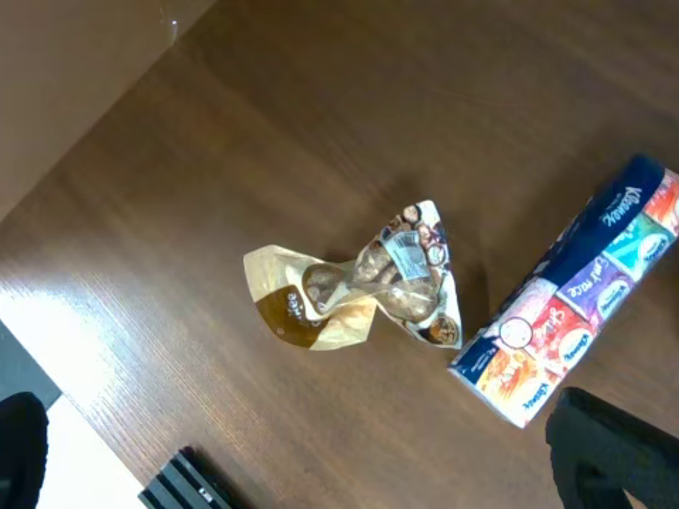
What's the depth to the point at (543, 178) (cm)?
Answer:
49.2 cm or so.
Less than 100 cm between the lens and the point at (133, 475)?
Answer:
Yes
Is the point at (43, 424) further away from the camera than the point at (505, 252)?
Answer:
No
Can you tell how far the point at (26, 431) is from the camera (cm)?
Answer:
Approximately 7.8 cm.
